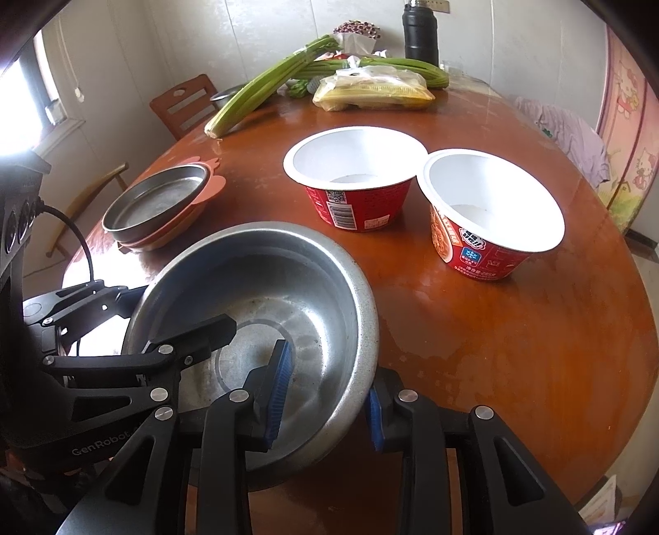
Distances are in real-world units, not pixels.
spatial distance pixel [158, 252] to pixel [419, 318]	10 inches
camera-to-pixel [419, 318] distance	6 inches
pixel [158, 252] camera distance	9 inches
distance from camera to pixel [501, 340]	5 inches
